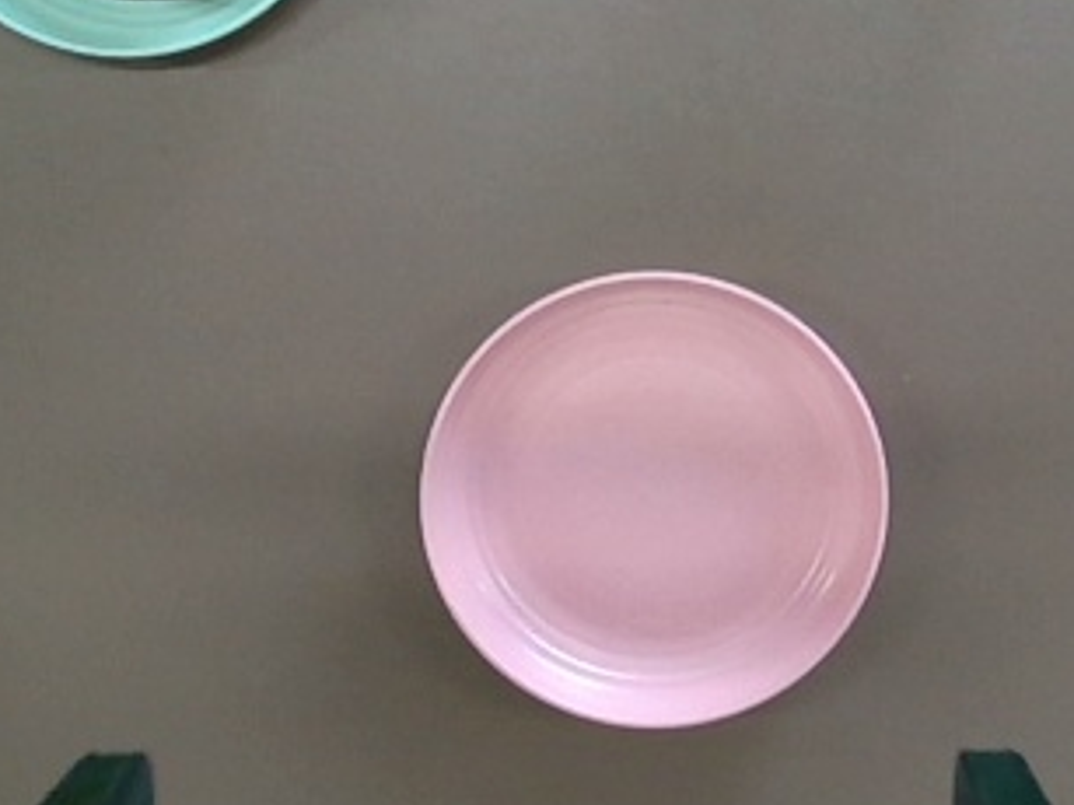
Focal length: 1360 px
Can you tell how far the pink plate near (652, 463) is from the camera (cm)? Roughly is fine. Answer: 60 centimetres, roughly.
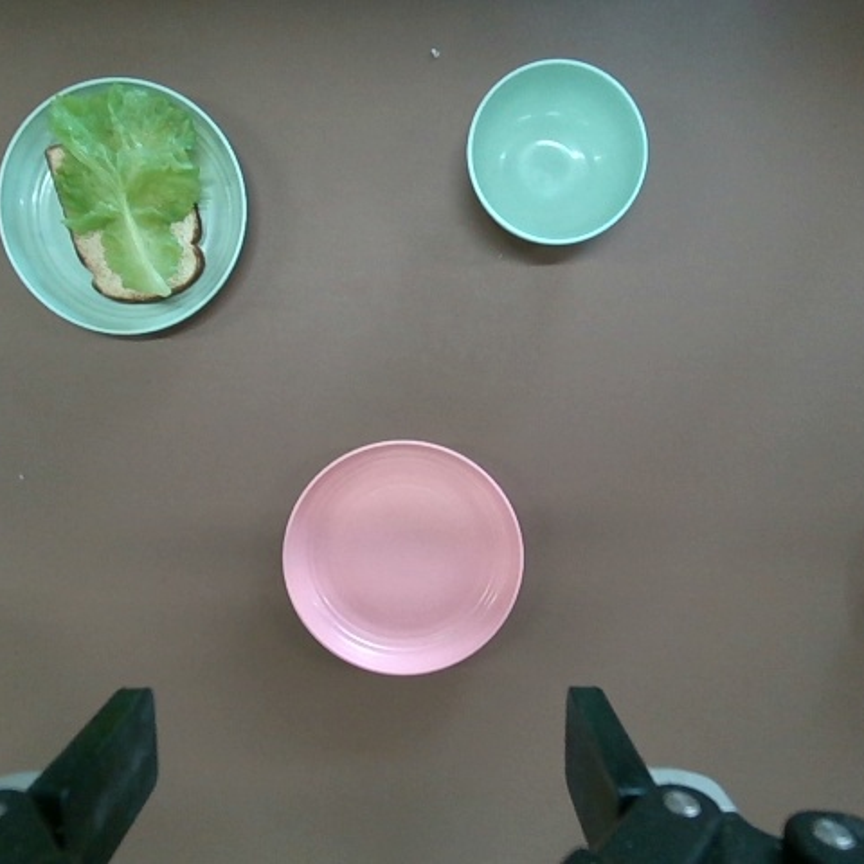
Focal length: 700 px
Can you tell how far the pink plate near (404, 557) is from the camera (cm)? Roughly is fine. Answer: 60 centimetres, roughly.
